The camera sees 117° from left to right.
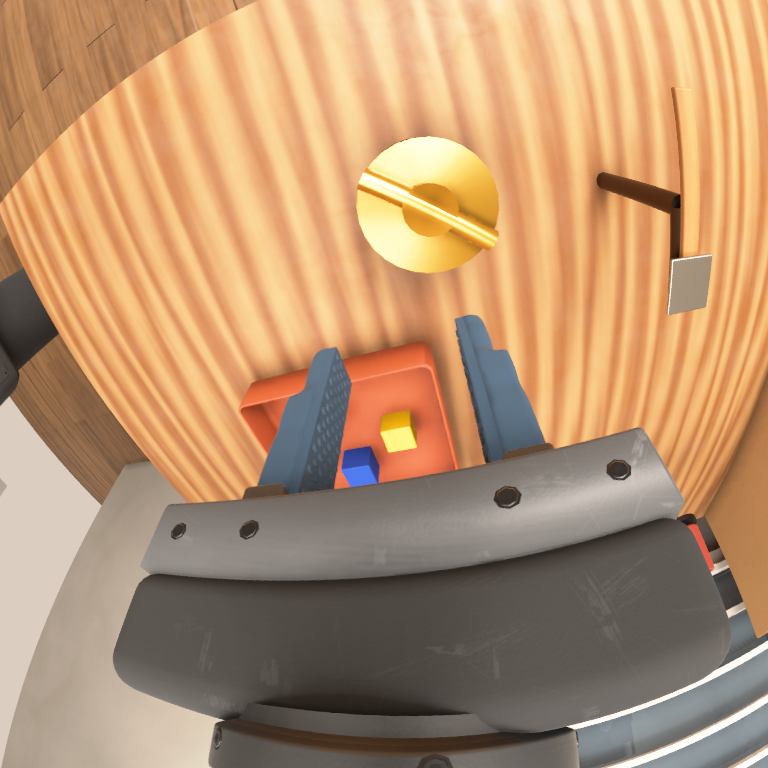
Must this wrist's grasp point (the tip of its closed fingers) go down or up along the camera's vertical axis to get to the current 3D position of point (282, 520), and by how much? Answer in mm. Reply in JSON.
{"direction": "down", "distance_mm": 40}

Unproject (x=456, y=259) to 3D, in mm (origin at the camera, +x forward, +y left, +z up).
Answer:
(251, -51, 87)

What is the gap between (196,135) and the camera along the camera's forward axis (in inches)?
10.65

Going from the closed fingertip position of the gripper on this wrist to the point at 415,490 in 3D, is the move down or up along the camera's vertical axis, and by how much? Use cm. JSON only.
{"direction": "down", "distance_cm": 3.3}

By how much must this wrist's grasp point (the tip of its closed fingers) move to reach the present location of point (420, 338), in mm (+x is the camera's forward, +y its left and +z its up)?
(243, -32, 35)

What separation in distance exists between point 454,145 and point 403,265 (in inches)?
3.59

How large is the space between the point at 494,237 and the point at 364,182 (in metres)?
0.091

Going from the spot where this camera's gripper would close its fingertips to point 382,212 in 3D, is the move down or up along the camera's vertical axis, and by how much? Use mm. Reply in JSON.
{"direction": "up", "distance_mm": 100}

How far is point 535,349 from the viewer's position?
1.308ft

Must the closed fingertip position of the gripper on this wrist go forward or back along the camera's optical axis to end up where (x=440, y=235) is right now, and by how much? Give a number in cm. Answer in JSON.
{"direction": "forward", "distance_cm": 8.5}

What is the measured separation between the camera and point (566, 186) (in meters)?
0.292

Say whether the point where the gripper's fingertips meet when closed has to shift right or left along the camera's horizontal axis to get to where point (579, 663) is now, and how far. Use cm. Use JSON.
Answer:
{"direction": "right", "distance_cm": 1.8}

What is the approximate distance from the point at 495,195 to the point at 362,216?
0.091 metres

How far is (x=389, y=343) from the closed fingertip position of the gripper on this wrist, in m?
0.250

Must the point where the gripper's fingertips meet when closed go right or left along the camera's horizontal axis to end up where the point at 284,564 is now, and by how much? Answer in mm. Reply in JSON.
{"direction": "left", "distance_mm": 25}

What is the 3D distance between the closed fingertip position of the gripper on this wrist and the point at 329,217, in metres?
0.228

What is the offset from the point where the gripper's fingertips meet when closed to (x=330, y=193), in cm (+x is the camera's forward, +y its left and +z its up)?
(15.6, 5.5, 15.9)

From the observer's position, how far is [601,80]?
0.224 m

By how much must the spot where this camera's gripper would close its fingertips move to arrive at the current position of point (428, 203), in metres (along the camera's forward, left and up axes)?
(0.063, -0.021, 0.100)

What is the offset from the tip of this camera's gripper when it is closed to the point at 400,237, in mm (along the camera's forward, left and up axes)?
(88, -4, 86)
